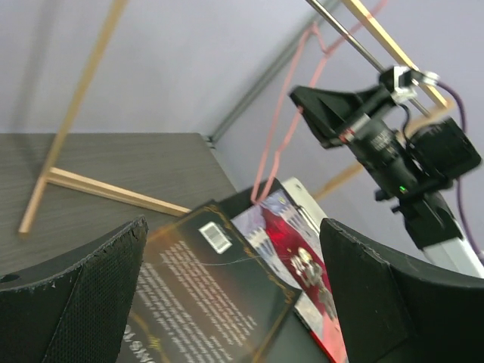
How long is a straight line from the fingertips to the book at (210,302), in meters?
0.132 m
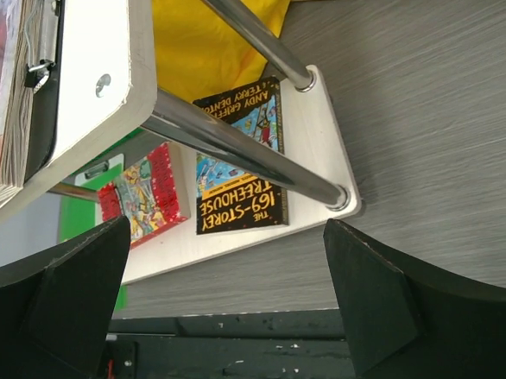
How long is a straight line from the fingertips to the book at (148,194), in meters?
0.415 m
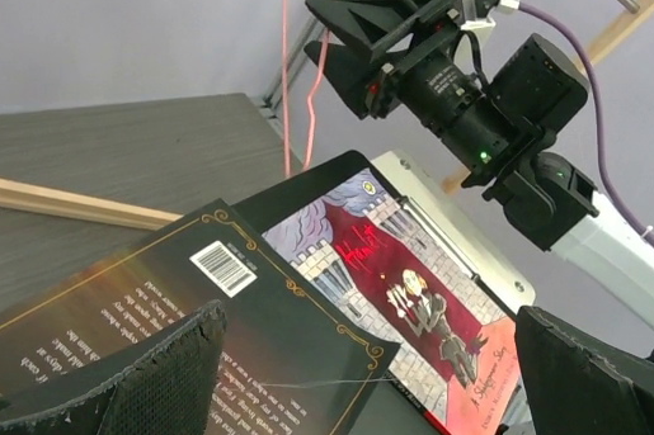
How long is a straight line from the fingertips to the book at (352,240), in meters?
0.205 m
